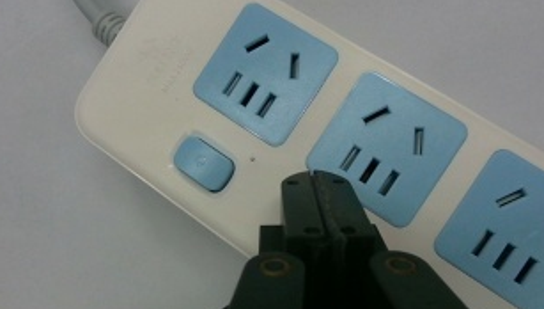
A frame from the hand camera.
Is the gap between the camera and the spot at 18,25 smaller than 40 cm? yep
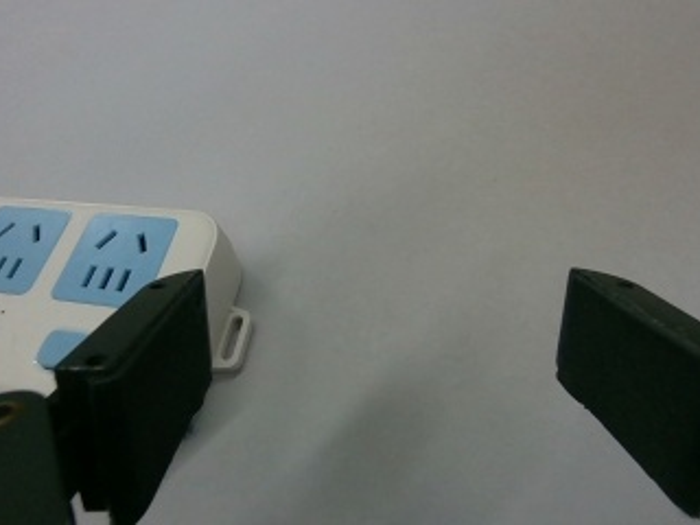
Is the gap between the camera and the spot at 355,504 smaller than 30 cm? yep
